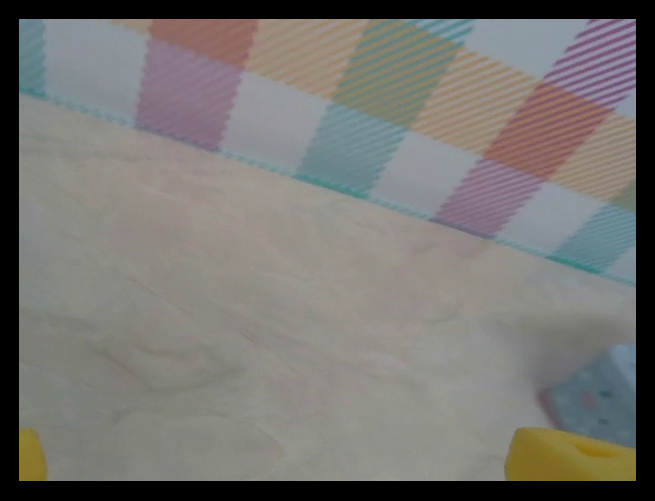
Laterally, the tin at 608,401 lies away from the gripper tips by 249 millimeters to the right.
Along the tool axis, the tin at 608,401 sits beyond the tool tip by 195 millimeters.
